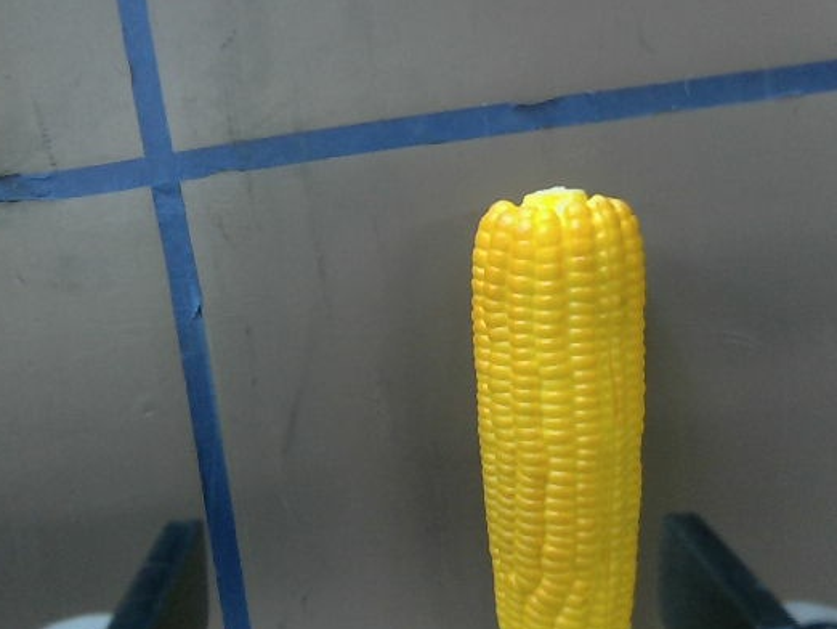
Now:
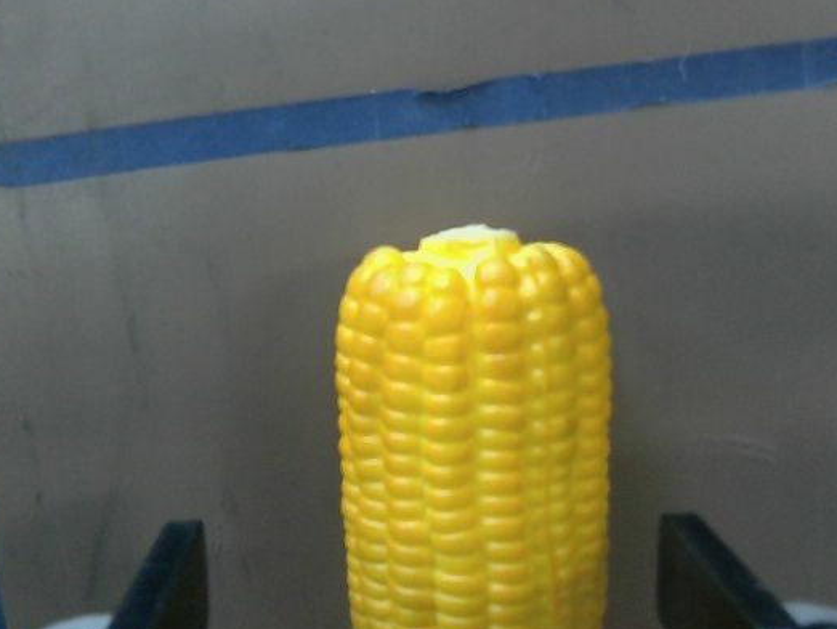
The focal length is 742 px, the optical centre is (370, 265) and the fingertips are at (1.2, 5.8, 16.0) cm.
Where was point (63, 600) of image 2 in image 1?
[269, 453]
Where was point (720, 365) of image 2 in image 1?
[714, 281]
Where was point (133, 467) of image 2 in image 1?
[319, 360]
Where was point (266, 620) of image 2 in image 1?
[408, 463]
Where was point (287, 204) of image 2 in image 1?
[427, 180]
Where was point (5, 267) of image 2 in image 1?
[236, 224]
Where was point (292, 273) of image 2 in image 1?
[429, 226]
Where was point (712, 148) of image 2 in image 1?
[707, 138]
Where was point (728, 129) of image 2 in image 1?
[717, 126]
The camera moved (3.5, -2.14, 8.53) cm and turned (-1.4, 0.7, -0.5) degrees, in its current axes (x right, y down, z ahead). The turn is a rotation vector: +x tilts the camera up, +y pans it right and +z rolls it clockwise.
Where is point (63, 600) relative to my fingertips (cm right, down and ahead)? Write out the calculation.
In image 1: (269, 453)
Lens distortion: small
Without the rotation = (269, 453) rotated by (1.4, -0.7, 0.5) degrees = (259, 433)
Disparity in x = 259 - 63 = 196 px
Pixels from centre = 259 - 370 = -111 px
Depth = (focal length × move right - pixels from centre × move ahead) / disparity = (742 × 3.5 - (-111) × 8.53) / 196 = (2597 - (-946.83)) / 196 = 3543.83 / 196 = 18.1 cm
Right of the camera = (x - centre x) × depth / focal length = (63 - 370) × 18.1 / 742 = -7.5 cm
Down from the camera = (y - centre y) × depth / focal length = (600 - 265) × 18.1 / 742 = 8.2 cm
From the fingertips = (right, down, depth) - fingertips = (-7.5, 8.2, 18.1) - (1.2, 5.8, 16.0) = (-8.7, 2.4, 2.1) cm
If I closed now, would that point be between the fingertips? no
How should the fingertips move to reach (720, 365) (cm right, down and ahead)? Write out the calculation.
In image 1: (714, 281)
Lens distortion: small
Without the rotation = (714, 281) rotated by (1.4, -0.7, 0.5) degrees = (703, 266)
Disparity in y = 266 - 365 = -99 px
Pixels from centre = 266 - 265 = 1 px
Depth = (focal length × move down - pixels from centre × move ahead) / disparity = (742 × (-2.14) - 1 × 8.53) / (-99) = (-1587.88 - 8.53) / (-99) = -1596.41 / (-99) = 16.1 cm
Right of the camera = (x - centre x) × depth / focal length = (720 - 370) × 16.1 / 742 = 7.6 cm
Down from the camera = (y - centre y) × depth / focal length = (365 - 265) × 16.1 / 742 = 2.2 cm
From the fingertips = (right, down, depth) - fingertips = (7.6, 2.2, 16.1) - (1.2, 5.8, 16.0) = (6.4, -3.6, 0.1) cm
If I closed now, would that point be between the fingertips? no
